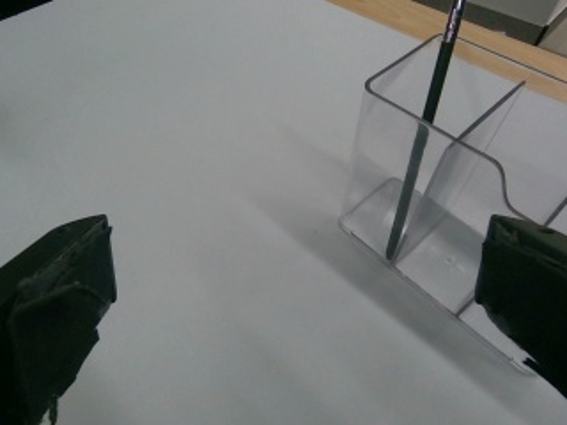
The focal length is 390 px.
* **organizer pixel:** (450, 181)
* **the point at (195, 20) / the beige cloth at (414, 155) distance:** no beige cloth in this image
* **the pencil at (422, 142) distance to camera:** 15 cm
